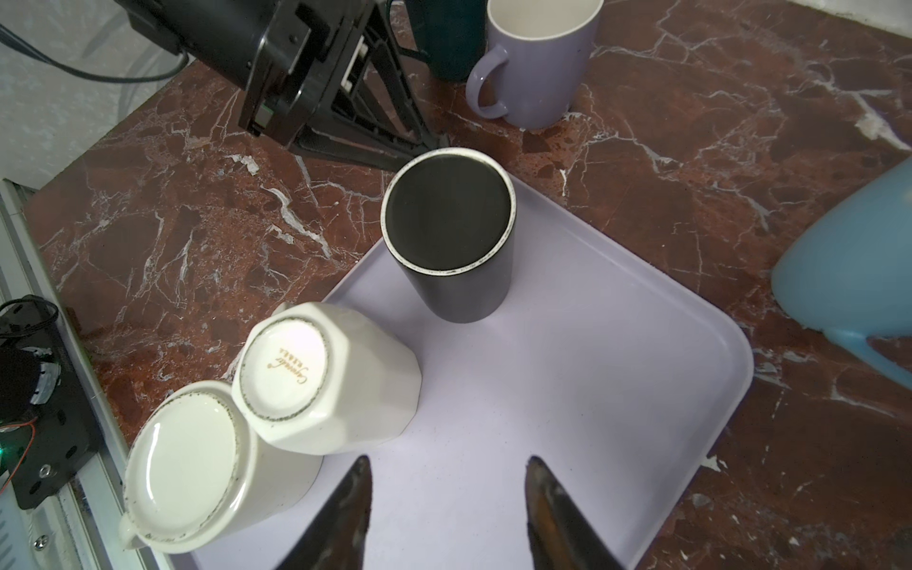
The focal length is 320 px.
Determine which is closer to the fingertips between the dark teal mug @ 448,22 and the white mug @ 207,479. The white mug.
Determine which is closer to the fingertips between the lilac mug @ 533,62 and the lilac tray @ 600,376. The lilac tray.
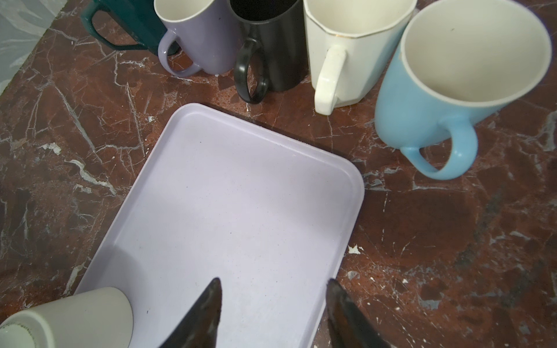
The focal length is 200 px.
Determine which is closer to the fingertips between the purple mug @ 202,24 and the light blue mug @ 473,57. The light blue mug.
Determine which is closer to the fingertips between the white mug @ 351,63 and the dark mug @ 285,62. The white mug.
